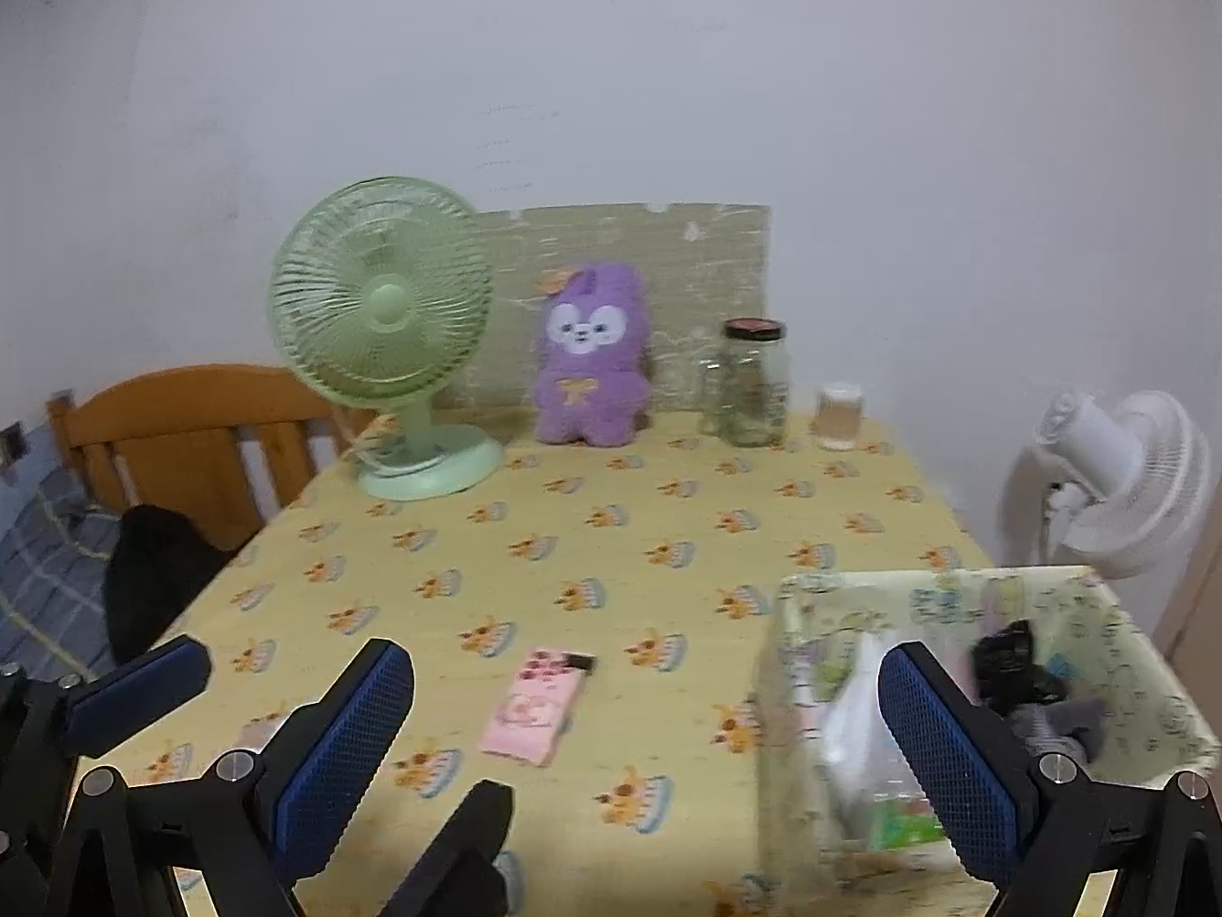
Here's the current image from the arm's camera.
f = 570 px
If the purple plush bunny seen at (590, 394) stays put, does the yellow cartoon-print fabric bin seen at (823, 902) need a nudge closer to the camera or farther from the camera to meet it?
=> farther
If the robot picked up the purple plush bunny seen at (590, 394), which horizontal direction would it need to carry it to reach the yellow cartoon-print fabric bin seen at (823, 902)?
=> right
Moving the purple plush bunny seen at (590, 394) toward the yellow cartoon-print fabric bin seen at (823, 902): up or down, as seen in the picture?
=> down
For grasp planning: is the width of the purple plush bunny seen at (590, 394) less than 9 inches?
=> yep
